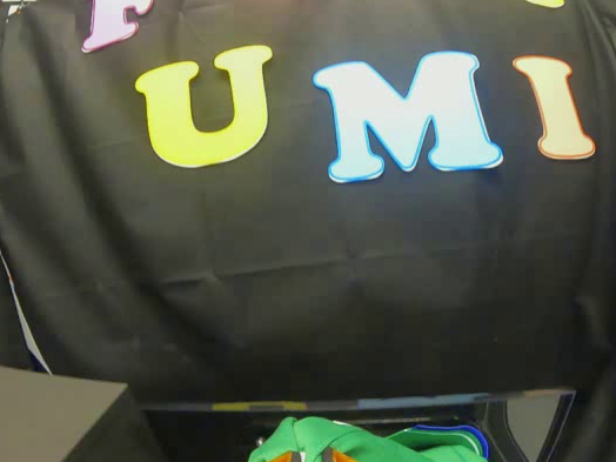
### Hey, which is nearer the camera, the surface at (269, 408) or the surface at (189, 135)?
the surface at (269, 408)

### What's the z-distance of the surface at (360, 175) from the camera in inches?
around 30.9 in

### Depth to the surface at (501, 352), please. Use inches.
around 31.1 in

